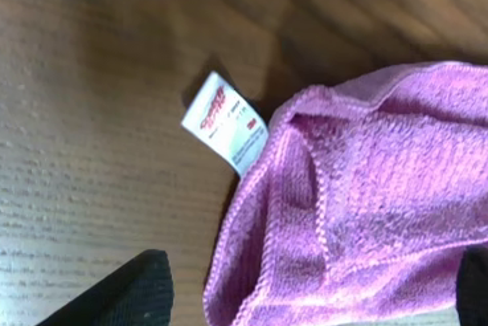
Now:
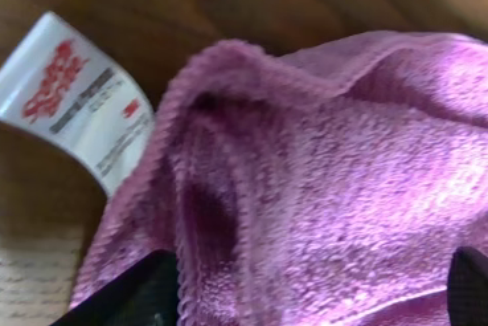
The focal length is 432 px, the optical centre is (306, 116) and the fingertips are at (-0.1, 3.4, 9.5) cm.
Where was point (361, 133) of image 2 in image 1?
[390, 135]
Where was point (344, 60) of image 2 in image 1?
[376, 87]
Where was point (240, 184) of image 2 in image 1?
[317, 169]
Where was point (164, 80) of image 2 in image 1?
[268, 104]
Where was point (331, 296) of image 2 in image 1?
[376, 243]
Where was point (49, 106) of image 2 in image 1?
[210, 123]
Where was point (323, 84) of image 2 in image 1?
[364, 104]
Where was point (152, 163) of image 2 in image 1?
[267, 154]
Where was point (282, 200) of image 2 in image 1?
[342, 179]
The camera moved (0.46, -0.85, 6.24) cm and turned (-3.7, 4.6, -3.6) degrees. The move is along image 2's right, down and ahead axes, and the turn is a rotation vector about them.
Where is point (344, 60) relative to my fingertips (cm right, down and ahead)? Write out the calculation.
Same point in image 1: (376, 87)
Lens distortion: small
Without the rotation = (376, 87) rotated by (3.7, -4.6, 3.6) degrees = (344, 63)
Disparity in y = 63 - 60 = 3 px, too small to triangulate
Estimated depth ≈ 10.9 cm
Right of the camera = (x - centre x) * depth / focal length = (344 - 306) * 10.9 / 432 = 1.0 cm
Down from the camera = (y - centre y) * depth / focal length = (60 - 116) * 10.9 / 432 = -1.4 cm
Offset = (right, down, depth) - fingertips = (1.0, -1.4, 10.9) - (-0.1, 3.4, 9.5) = (1.1, -4.8, 1.4) cm
If I closed now, would that point be between the fingertips? no
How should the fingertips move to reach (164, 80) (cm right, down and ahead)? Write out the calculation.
Same point in image 1: (268, 104)
Lens distortion: small
Without the rotation = (268, 104) rotated by (3.7, -4.6, 3.6) degrees = (234, 72)
Disparity in x = 234 - 164 = 70 px
Pixels from centre = 234 - 306 = -72 px
Depth = (focal length * move right - pixels from centre * move ahead) / disparity = (432 * 0.46 - (-72) * 6.24) / 70 = (198.72 - (-449.28)) / 70 = 648 / 70 = 9.3 cm
Right of the camera = (x - centre x) * depth / focal length = (164 - 306) * 9.3 / 432 = -3.1 cm
Down from the camera = (y - centre y) * depth / focal length = (80 - 116) * 9.3 / 432 = -0.8 cm
Offset = (right, down, depth) - fingertips = (-3.1, -0.8, 9.3) - (-0.1, 3.4, 9.5) = (-3.0, -4.2, -0.2) cm
If I closed now, would that point be between the fingertips? no
